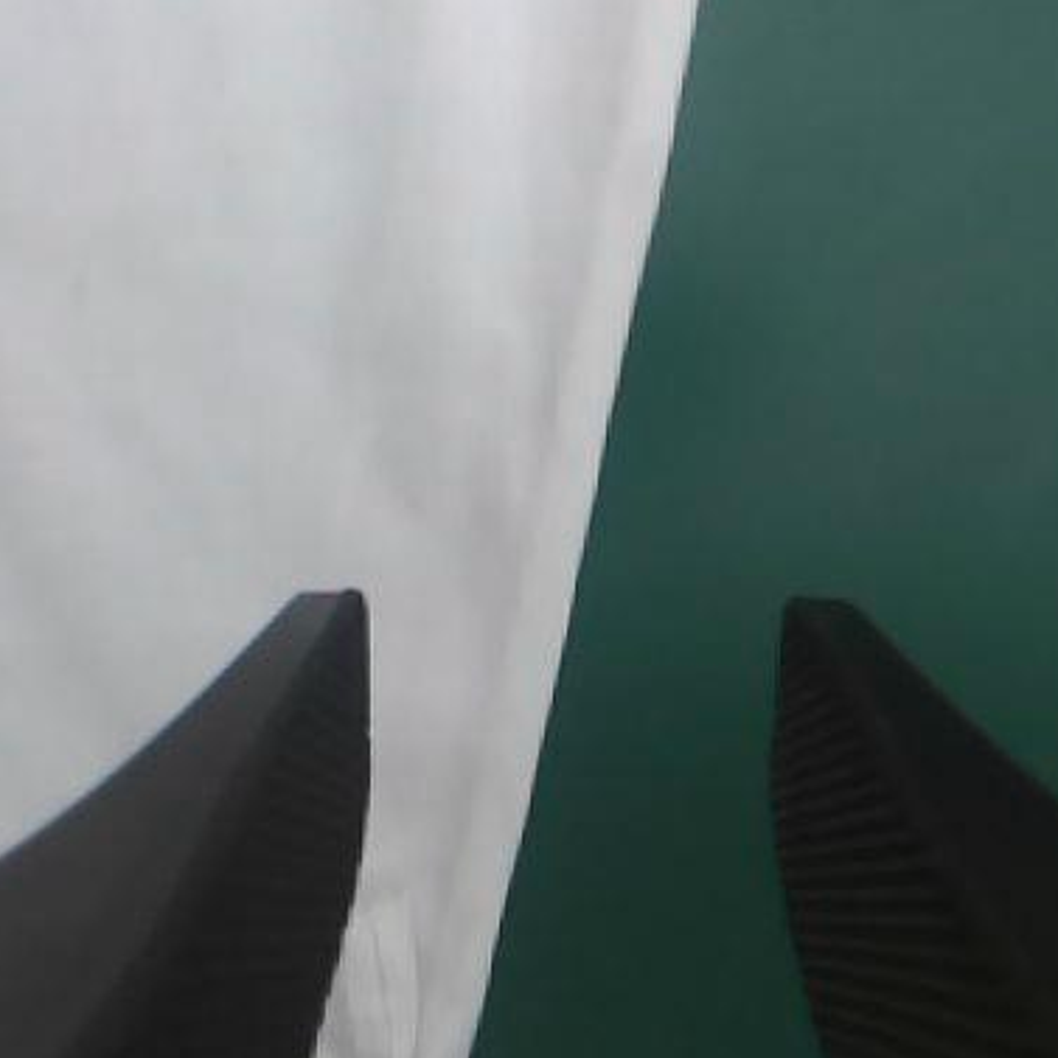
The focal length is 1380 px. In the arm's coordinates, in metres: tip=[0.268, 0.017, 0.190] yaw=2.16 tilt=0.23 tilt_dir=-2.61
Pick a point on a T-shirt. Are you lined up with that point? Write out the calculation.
T-shirt: pixel (141, 200)
Going straight down, the gripper lands at: (555, 430)
Error right in the image ≈ -0.069 m
Error up in the image ≈ 0.038 m
Image right, in the arm's axes = (cos(yaw), sin(yaw)) = (cos(2.16), sin(2.16)) = (-0.556, 0.831)
Image up, in the arm's axes = (-sin(yaw), cos(yaw)) = (-0.831, -0.556)
Move = error right * image right + error up * image up = -0.069 * (-0.556, 0.831) + 0.038 * (-0.831, -0.556) = (0.007, -0.078) m
Goal = tip + move = (0.268, 0.017) + (0.007, -0.078) = (0.275, -0.061) m
Distance to move = sqrt(0.007^2 + (-0.078)^2) = 0.078 m
Lined up (within 0.02 m)? 0.078 >= 0.02, so no
